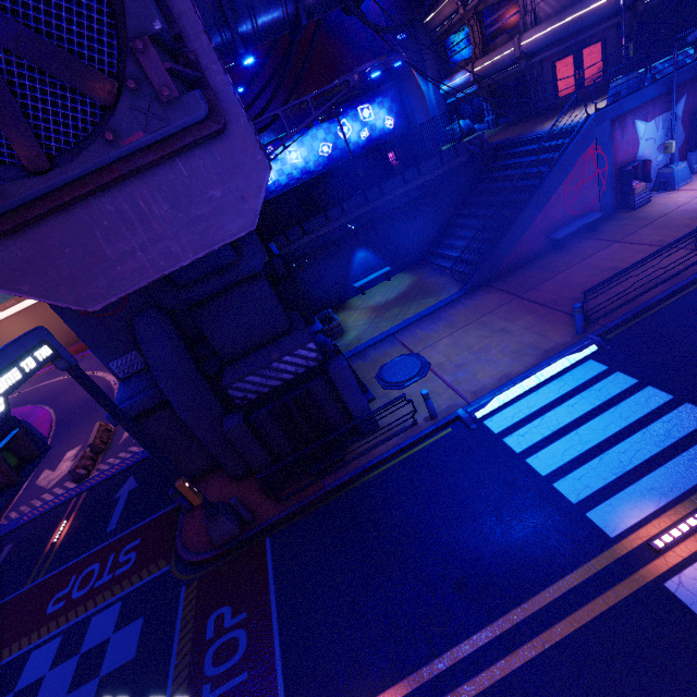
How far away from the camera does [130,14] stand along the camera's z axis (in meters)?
4.05

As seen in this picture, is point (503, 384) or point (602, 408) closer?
point (602, 408)

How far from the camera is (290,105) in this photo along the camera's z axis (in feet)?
20.4

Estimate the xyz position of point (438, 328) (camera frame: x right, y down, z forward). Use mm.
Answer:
(3837, -860, 14883)

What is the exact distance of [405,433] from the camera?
1066cm

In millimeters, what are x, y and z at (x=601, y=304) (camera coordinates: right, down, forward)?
(8072, -1406, 11109)

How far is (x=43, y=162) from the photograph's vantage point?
14.8ft

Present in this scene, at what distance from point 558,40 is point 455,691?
2965cm

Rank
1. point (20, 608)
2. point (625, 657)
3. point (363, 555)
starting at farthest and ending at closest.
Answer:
point (20, 608), point (363, 555), point (625, 657)

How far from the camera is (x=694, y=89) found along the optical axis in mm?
15992

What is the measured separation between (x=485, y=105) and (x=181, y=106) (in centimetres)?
3096

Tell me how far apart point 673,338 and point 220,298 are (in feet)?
41.3

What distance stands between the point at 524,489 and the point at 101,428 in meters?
21.9

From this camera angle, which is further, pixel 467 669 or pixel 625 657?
pixel 467 669

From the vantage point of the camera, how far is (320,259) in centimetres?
2025

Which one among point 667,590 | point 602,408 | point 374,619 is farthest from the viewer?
point 602,408

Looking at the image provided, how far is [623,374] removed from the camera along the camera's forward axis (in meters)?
9.48

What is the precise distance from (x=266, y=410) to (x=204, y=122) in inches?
284

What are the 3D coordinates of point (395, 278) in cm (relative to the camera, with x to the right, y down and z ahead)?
(292, -432, 2145)

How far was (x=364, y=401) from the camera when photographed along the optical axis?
10.7 m

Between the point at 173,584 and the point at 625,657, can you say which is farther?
the point at 173,584

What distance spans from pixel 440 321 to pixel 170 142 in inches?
489

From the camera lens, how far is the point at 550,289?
13.9m
